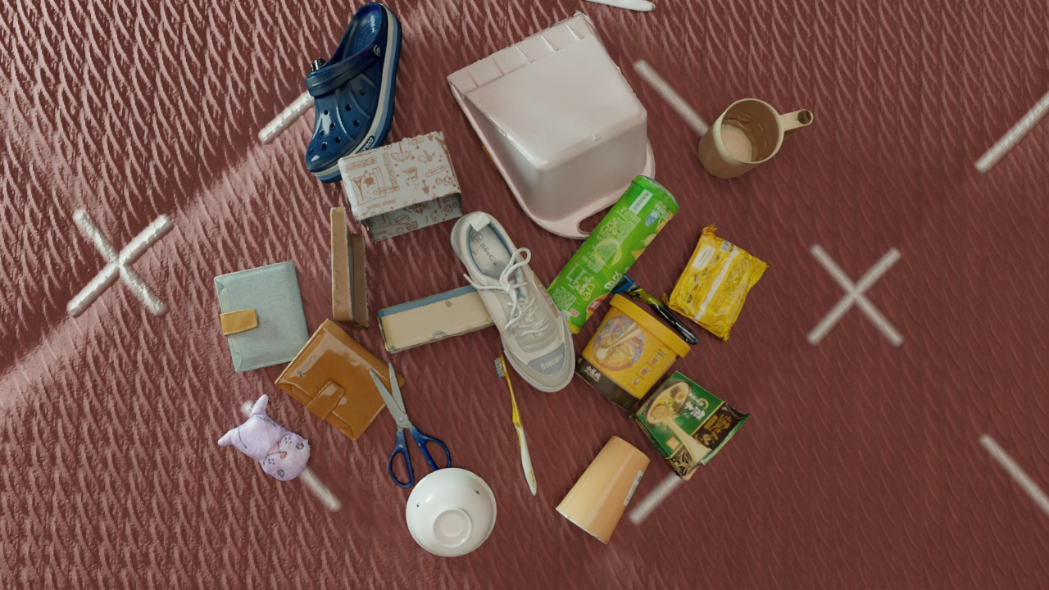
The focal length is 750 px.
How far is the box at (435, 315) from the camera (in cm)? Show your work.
Edges: (381, 333), (484, 305)
Actual span: about 13.8 cm
Span in the image = sqrt((484 - 381)^2 + (333 - 305)^2) = 107 px
Distance from the camera = focal length * actual span / span in the image = 750 * 13.8 / 107 = 96.7 cm
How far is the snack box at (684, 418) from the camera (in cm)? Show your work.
Edges: (731, 406), (671, 469)
Actual span: about 11.3 cm
Span in the image = sqrt((731 - 671)^2 + (469 - 406)^2) = 87 px
Distance from the camera = focal length * actual span / span in the image = 750 * 11.3 / 87 = 97.4 cm
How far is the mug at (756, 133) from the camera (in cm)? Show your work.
Edges: (722, 178), (801, 109)
Actual span: about 14.0 cm
Span in the image = sqrt((801 - 722)^2 + (178 - 109)^2) = 105 px
Distance from the camera = focal length * actual span / span in the image = 750 * 14.0 / 105 = 100.0 cm
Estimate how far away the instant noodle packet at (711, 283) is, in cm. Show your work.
Edges: (736, 245), (693, 322)
Actual span: about 11.8 cm
Span in the image = sqrt((736 - 693)^2 + (322 - 245)^2) = 88 px
Distance from the camera = focal length * actual span / span in the image = 750 * 11.8 / 88 = 100.6 cm
